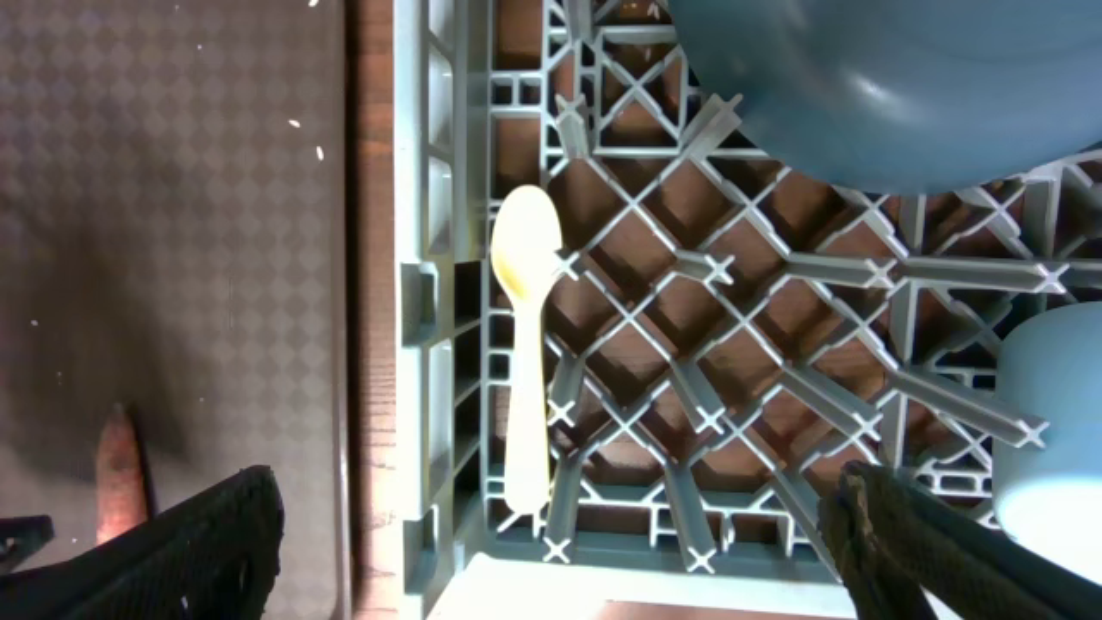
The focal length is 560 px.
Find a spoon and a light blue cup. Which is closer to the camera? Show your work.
Spoon: pixel (526, 241), depth ≈ 25.6 cm
Light blue cup: pixel (1046, 489), depth ≈ 18.0 cm
Compare the depths: 18.0 < 25.6
Closer: light blue cup
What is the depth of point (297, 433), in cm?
31.0
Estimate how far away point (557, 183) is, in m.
0.278
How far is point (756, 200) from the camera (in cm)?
24.7
